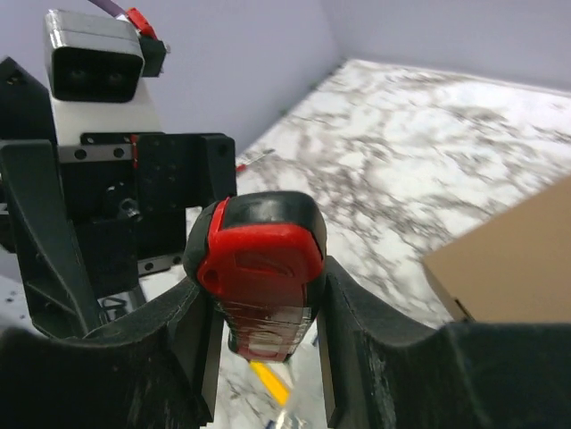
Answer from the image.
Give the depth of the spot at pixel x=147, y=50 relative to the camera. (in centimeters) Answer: 18.3 centimeters.
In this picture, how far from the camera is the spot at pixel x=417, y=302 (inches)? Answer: 16.8 inches.
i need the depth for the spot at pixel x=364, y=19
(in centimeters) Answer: 75.1 centimeters.
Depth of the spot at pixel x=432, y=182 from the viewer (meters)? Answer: 0.525 meters.
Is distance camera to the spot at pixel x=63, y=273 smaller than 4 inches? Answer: Nope.
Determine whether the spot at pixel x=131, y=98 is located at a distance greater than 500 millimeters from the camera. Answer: Nope.
